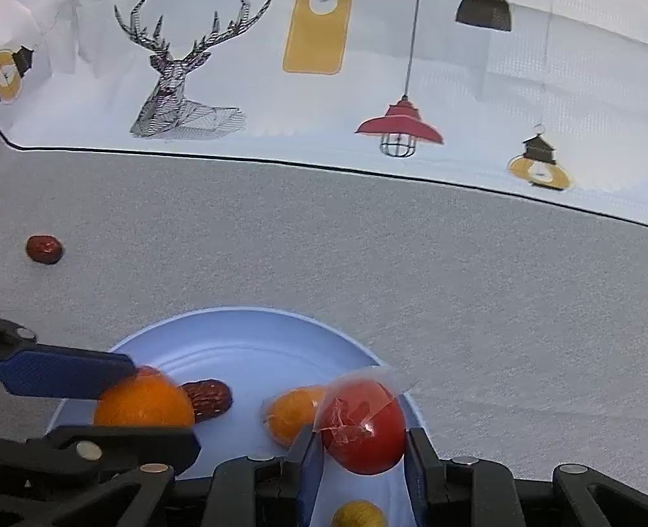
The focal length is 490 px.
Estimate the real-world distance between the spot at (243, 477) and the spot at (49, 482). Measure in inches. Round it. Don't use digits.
two inches

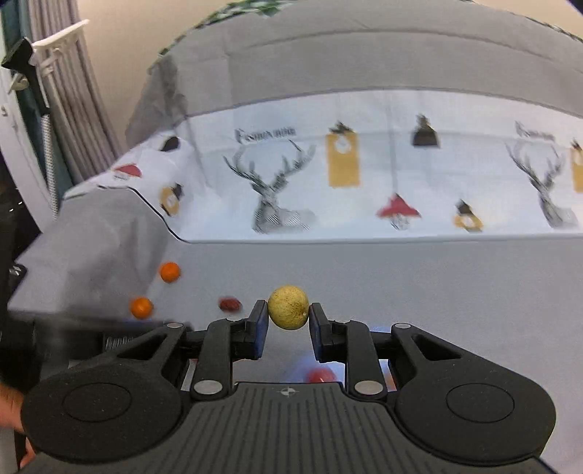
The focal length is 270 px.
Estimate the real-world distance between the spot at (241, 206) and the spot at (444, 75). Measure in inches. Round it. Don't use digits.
twenty inches

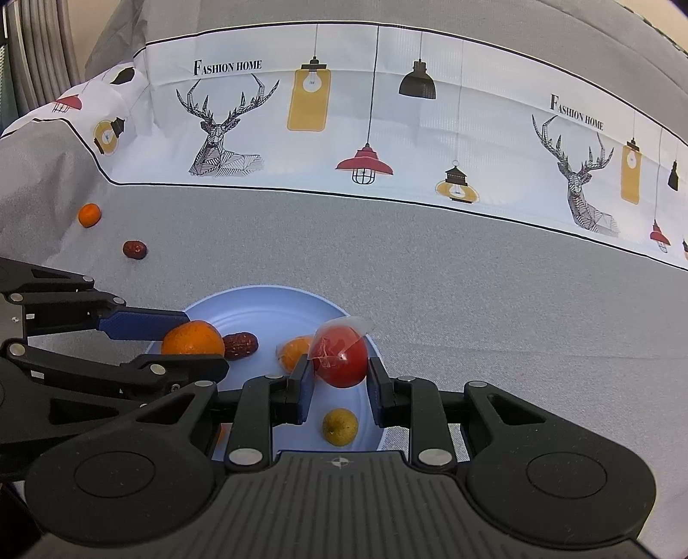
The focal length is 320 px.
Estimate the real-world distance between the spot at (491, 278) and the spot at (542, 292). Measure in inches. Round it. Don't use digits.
three inches

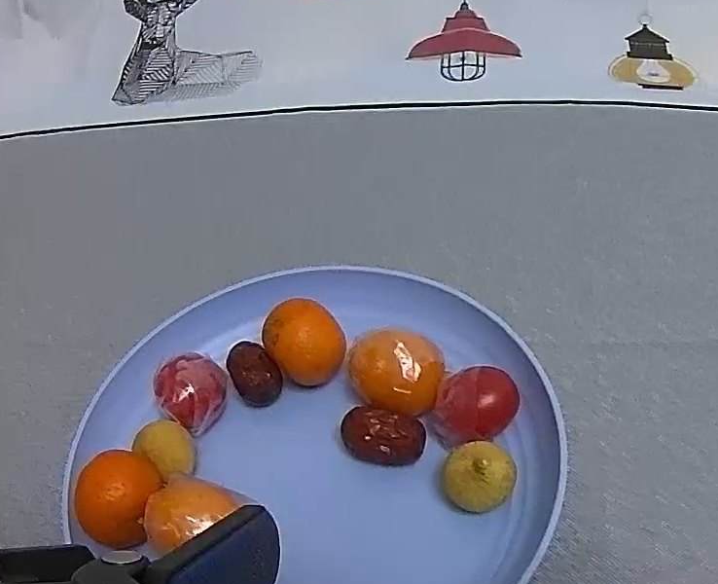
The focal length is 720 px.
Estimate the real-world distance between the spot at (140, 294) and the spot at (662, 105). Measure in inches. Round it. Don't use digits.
fourteen inches

